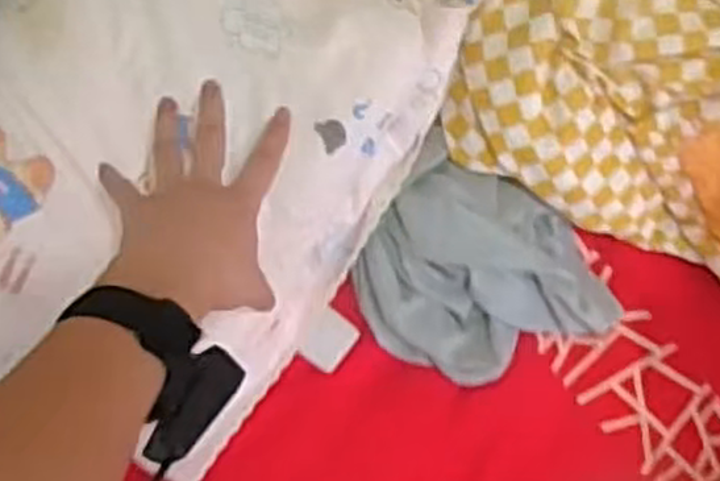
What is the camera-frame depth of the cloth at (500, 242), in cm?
91.2
